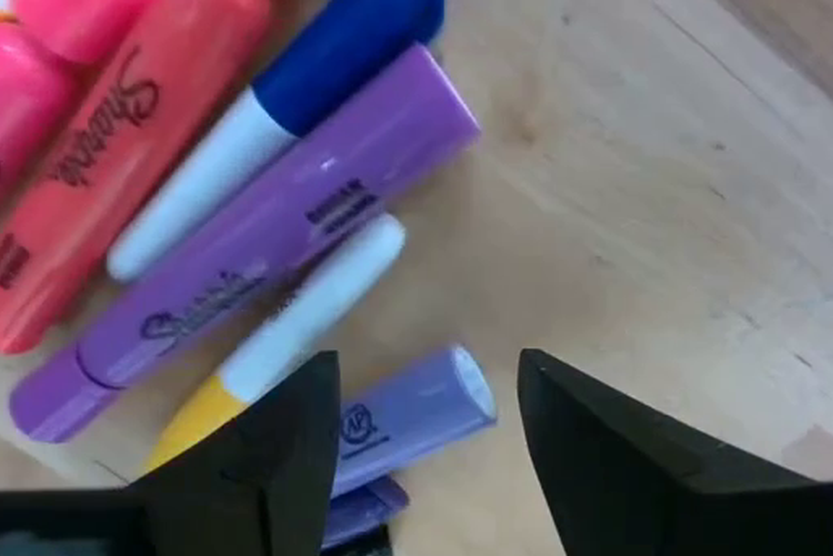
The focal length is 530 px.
Query: If you subtract the horizontal image position of the purple marker seen at column 404, row 124 from that of the small pink cap seen at column 80, row 26, measured from the left edge, is the result positive?
Result: no
Query: To pass between the blue marker seen at column 362, row 33 and the pink marker seen at column 5, row 98 without going around either, which side of the pink marker seen at column 5, row 98 should the fingers skim past, left or right?
Result: right
Query: If you index the photo as a matrix with rows counted from the top, does the purple marker seen at column 404, row 124 sit in an earlier row than the small pink cap seen at column 80, row 26?
Result: no
Query: If the red marker seen at column 185, row 54 were knocked directly away from the pink marker seen at column 5, row 98, would it slide toward the right or left edge of the picture?
Result: right
Query: Would pushing the blue marker seen at column 362, row 33 away from the small pink cap seen at column 80, row 26 send it rightward in this image?
Result: yes
